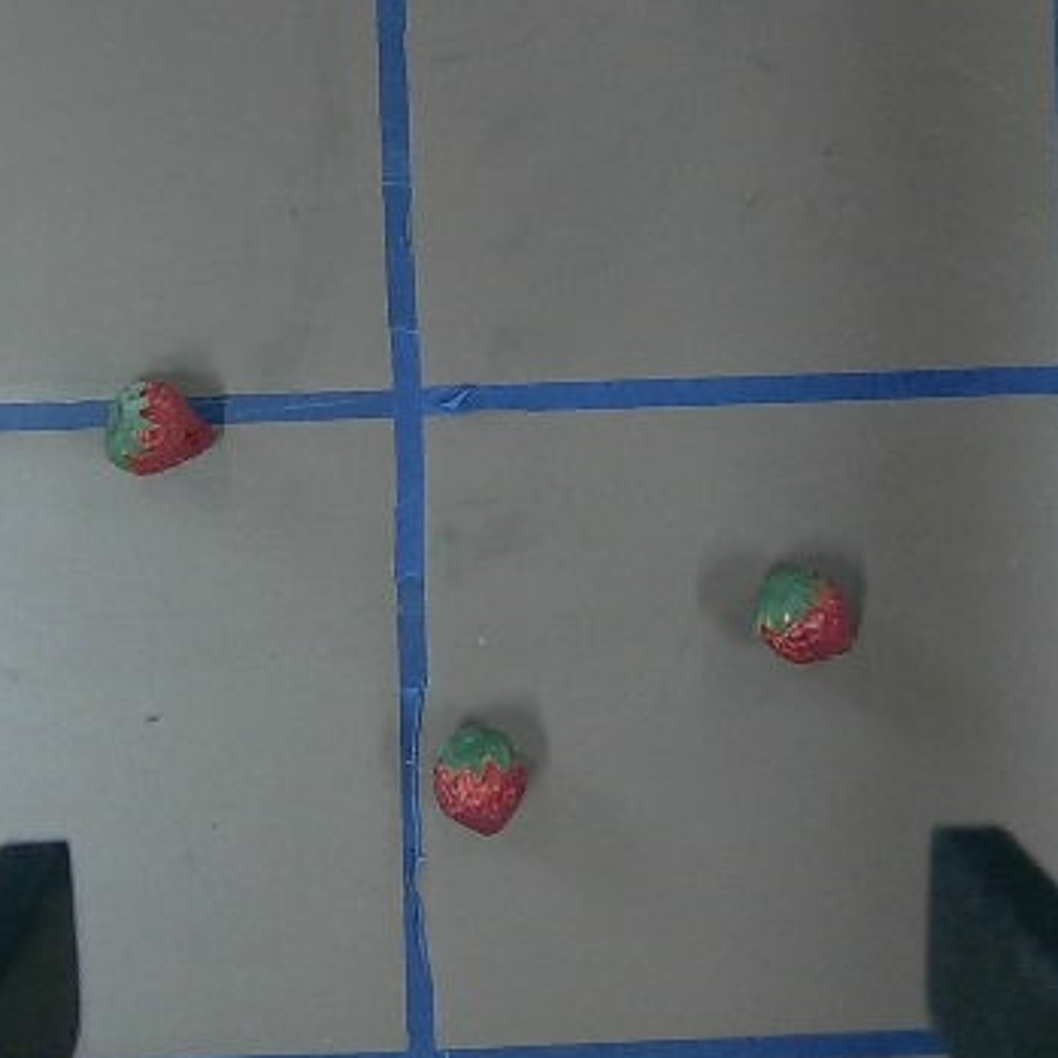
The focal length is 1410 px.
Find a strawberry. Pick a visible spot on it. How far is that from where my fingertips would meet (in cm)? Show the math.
Where the fingertips would meet: at (492, 868), depth ≈ 16.0 cm
Strawberry: at (480, 768), depth ≈ 47.6 cm
Forward = object depth - fingertip depth = 47.6 - 16.0 = 31.6 cm
Right of the fingertips ≈ 2.0 cm
Down from the fingertips ≈ 8.0 cm
Straight-line distance = √(forward² + right² + down²) = √(31.6² + 2.0² + 8.0²) = 32.7 cm
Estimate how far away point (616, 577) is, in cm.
49.9
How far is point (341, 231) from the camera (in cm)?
49.0
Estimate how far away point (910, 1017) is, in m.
0.509
